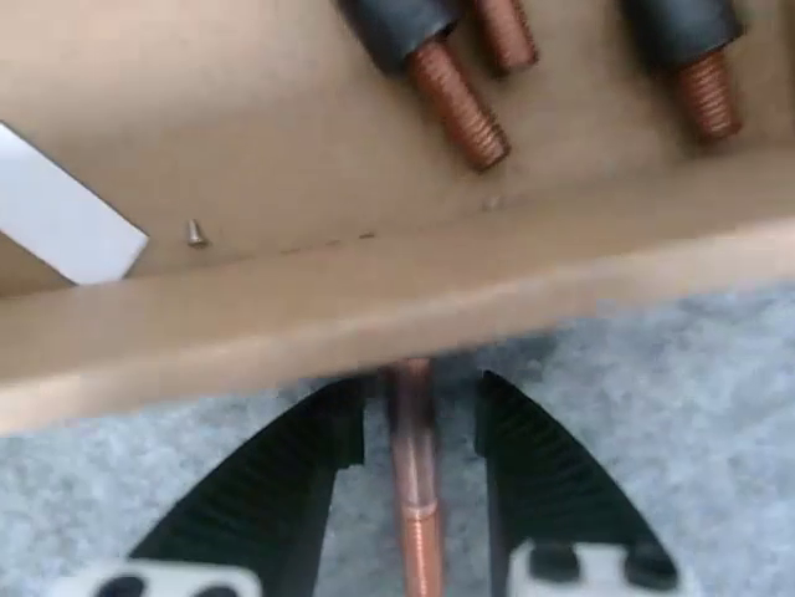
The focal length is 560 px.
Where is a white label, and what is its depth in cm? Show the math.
Location: (62, 212)
Edge pixels: (25, 248), (77, 180)
Span in the image = sqrt((77 - 25)**2 + (248 - 180)**2) = 86 px
Physical span ~ 1.8 cm
Depth = focal length * physical span / span in the image = 560 * 1.8 / 86 = 11.7 cm
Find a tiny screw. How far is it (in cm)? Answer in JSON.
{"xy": [194, 231], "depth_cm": 11.4}
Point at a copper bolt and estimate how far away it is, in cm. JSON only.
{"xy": [413, 499], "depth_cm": 12.0}
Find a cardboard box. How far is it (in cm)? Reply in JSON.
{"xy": [374, 312], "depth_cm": 5.3}
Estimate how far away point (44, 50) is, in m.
0.11
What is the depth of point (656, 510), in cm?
13.4
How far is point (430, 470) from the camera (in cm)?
12.0
